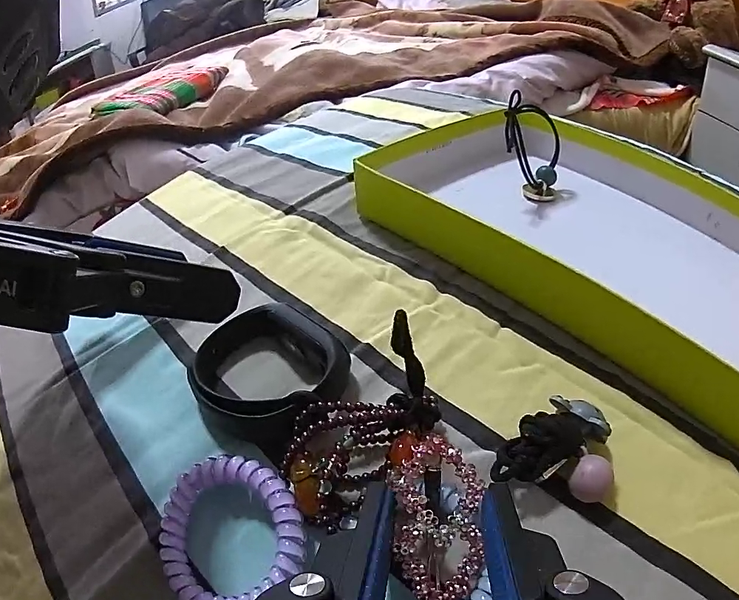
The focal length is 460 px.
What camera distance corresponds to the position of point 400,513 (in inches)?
4.52

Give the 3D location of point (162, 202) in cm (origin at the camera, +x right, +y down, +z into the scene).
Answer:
(-16.2, -8.1, 32.6)

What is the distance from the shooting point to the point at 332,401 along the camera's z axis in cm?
15.2

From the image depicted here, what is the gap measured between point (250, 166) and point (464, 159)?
166mm

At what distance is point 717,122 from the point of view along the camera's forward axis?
732mm

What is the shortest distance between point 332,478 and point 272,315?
0.271ft

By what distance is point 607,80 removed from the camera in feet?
2.69

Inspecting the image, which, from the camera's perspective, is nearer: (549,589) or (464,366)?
(549,589)

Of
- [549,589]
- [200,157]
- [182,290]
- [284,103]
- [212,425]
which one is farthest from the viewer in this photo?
[284,103]

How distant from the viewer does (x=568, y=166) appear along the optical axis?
0.29 metres

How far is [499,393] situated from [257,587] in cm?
10.7

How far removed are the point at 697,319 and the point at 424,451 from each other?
0.15 meters

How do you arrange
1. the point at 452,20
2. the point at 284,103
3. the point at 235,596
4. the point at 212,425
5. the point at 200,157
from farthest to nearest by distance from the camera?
the point at 452,20 > the point at 284,103 > the point at 200,157 > the point at 212,425 > the point at 235,596

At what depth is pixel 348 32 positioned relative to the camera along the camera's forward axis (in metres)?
1.41

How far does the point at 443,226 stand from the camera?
20.3 cm

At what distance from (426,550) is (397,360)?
3.17 inches

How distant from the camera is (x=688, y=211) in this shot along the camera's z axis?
23.1 cm

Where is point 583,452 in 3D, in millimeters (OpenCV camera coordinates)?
(66, 46, 125)

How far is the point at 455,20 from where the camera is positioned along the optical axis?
3.942 feet

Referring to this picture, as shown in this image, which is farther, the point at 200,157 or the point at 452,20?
the point at 452,20

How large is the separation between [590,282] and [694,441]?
72 millimetres

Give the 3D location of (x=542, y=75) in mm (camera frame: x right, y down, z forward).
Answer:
(292, -425, 717)

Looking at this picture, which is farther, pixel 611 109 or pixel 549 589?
pixel 611 109
